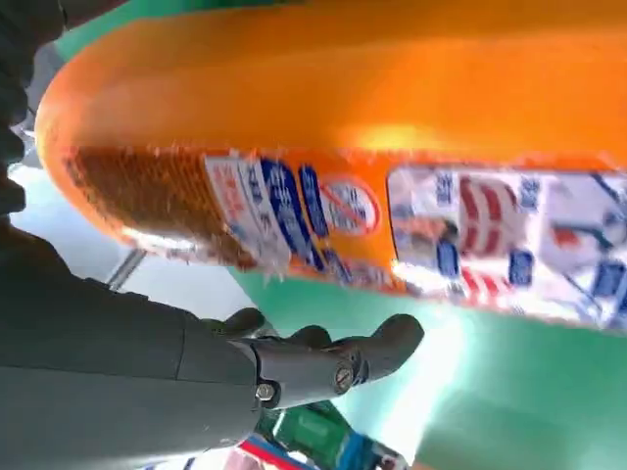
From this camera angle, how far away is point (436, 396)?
36.6cm

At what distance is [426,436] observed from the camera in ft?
1.69

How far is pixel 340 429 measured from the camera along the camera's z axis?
241.4 centimetres

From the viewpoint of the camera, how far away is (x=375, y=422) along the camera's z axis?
594 millimetres

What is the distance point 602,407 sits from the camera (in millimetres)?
239

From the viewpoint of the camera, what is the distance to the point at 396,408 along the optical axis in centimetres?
46.8

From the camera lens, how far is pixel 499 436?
37.4 centimetres

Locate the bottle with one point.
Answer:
(407, 176)

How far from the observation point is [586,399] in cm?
23.9
